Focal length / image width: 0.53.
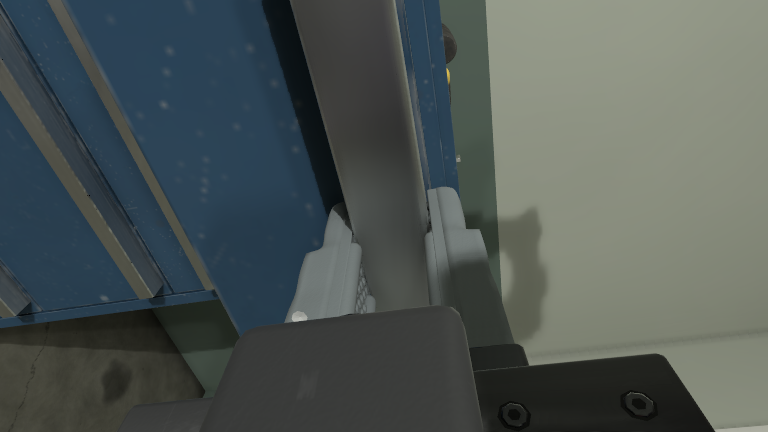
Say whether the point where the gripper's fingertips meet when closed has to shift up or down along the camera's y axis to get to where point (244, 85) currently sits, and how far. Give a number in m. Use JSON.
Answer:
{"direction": "up", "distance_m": 0.048}

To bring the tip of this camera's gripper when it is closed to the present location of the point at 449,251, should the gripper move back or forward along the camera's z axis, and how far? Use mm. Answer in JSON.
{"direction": "back", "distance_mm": 43}

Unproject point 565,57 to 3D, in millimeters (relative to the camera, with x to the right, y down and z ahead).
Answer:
(395, -345, 907)

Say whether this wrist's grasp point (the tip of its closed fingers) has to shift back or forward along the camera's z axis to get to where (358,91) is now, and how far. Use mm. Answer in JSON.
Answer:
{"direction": "back", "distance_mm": 51}

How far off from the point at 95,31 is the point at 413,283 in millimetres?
131

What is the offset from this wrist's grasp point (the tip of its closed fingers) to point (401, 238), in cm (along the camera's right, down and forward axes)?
(0.0, 0.3, -2.6)

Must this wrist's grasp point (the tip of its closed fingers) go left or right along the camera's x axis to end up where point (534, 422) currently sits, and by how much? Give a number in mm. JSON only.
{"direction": "right", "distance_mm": 17}

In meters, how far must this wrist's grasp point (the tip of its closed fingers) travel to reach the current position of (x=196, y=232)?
0.085

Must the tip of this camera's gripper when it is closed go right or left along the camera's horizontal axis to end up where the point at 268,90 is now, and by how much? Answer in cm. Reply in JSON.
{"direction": "left", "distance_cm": 4.5}

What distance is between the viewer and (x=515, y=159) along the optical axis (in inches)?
40.79

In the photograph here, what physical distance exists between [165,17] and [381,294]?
0.113 metres

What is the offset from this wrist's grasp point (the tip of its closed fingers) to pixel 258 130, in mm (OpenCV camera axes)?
(-50, -34, -9)

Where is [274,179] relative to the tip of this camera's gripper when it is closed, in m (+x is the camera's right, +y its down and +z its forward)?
(-0.047, -0.018, 0.002)

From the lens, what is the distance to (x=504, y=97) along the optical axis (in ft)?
3.135

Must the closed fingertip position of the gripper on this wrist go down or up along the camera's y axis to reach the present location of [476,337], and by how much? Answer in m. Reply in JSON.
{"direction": "down", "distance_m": 0.022}

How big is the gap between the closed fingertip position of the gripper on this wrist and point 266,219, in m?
0.055

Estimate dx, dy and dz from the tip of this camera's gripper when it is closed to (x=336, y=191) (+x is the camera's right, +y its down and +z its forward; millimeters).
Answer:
(-24, -13, 4)

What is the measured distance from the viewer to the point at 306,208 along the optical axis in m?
0.166

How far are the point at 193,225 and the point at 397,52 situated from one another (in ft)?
0.380

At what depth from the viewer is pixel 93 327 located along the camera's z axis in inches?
43.58
